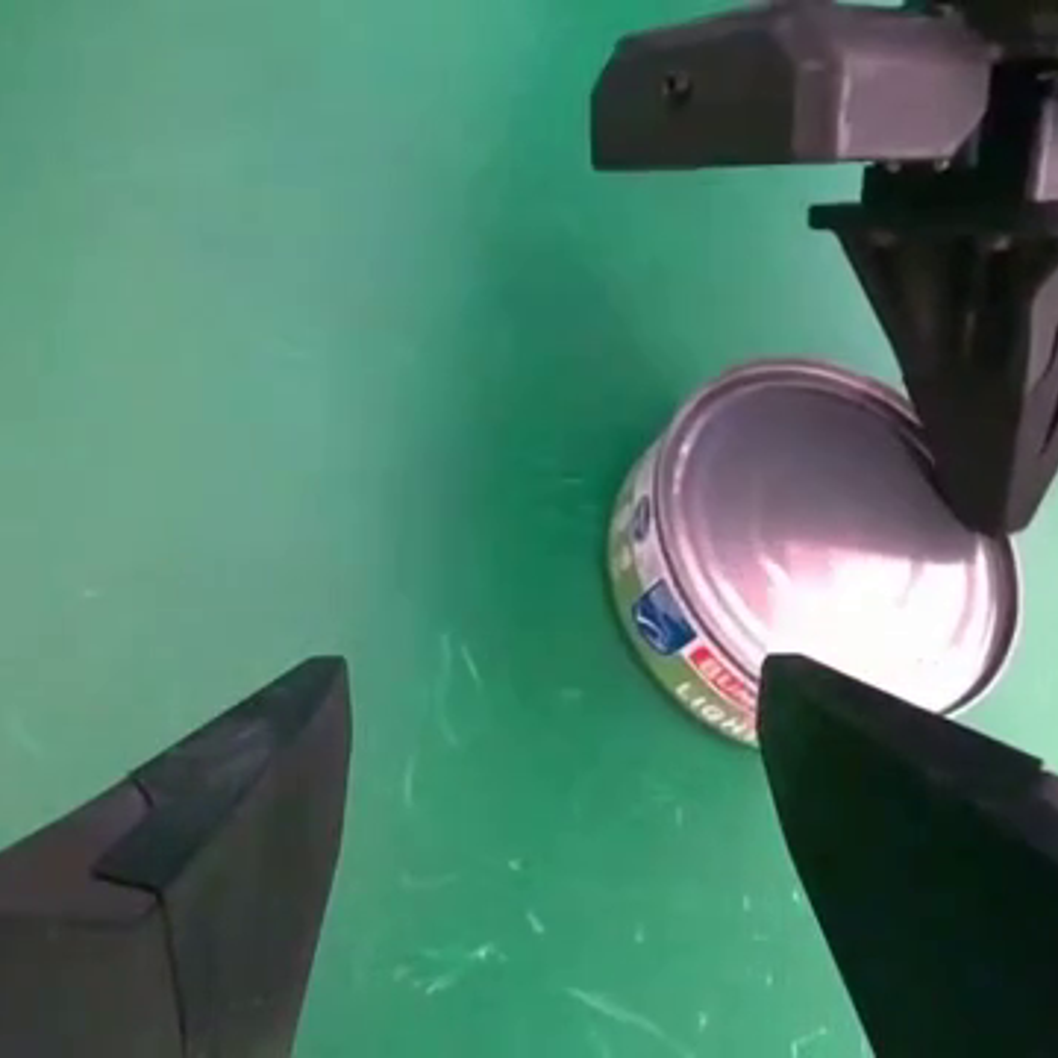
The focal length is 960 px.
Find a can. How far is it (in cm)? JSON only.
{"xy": [792, 548], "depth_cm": 19.7}
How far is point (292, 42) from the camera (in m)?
0.264
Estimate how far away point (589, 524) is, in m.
0.223
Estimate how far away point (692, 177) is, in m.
0.283
